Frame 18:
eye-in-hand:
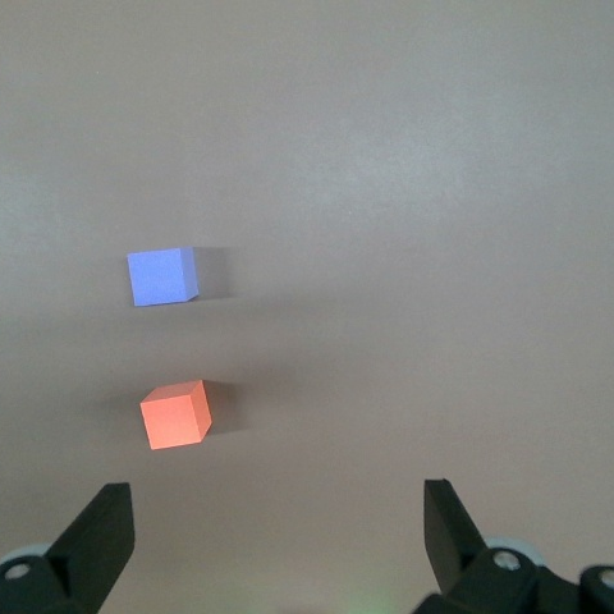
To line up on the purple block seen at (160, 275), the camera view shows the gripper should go up.
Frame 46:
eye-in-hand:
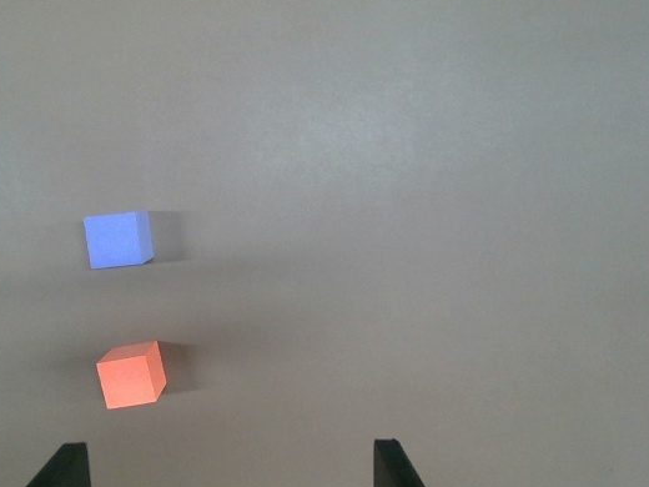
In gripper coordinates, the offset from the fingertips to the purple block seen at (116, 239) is 6.0 inches left, 2.1 inches up and 15.5 inches forward.
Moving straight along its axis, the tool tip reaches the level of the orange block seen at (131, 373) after 16.0 inches.
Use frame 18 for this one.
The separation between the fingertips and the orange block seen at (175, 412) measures 17.6 inches.
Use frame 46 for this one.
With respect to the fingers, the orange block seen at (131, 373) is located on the left.
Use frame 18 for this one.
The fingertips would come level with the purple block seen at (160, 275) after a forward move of 15.6 inches.
